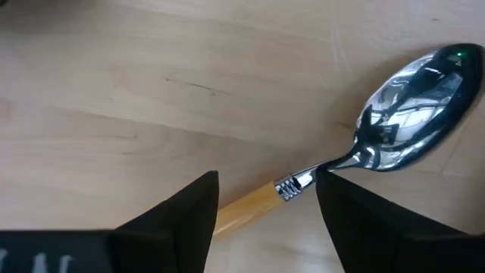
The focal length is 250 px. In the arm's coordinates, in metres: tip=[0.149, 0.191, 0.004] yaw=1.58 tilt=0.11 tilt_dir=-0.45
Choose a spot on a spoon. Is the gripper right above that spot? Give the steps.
Spoon: at (402, 84)
Spot straight below the gripper: (267, 169)
Gap right in the image ≈ 0.050 m
Gap up in the image ≈ 0.042 m
Image right, in the arm's axes = (cos(yaw), sin(yaw)) = (cos(1.58), sin(1.58)) = (-0.009, 1.000)
Image up, in the arm's axes = (-sin(yaw), cos(yaw)) = (-1.000, -0.009)
Move = gap right · image right + gap up · image up = 0.050 · (-0.009, 1.000) + 0.042 · (-1.000, -0.009) = (-0.042, 0.050) m
New position = tip + move = (0.149, 0.191) + (-0.042, 0.050) = (0.107, 0.241) m
Distance to move = √((-0.042)² + 0.050²) = 0.065 m
Lined up (within 0.02 m)? 0.065 ≥ 0.02, so no
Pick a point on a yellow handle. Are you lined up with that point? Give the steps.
Yellow handle: at (246, 208)
Spot straight below the gripper: (267, 169)
Gap right in the image ≈ -0.009 m
Gap up in the image ≈ -0.017 m
Image right, in the arm's axes = (cos(yaw), sin(yaw)) = (cos(1.58), sin(1.58)) = (-0.009, 1.000)
Image up, in the arm's axes = (-sin(yaw), cos(yaw)) = (-1.000, -0.009)
Move = gap right · image right + gap up · image up = -0.009 · (-0.009, 1.000) + (-0.017) · (-1.000, -0.009) = (0.017, -0.009) m
New position = tip + move = (0.149, 0.191) + (0.017, -0.009) = (0.166, 0.182) m
Distance to move = √(0.017² + (-0.009)²) = 0.019 m
Lined up (within 0.02 m)? 0.019 < 0.02, so yes
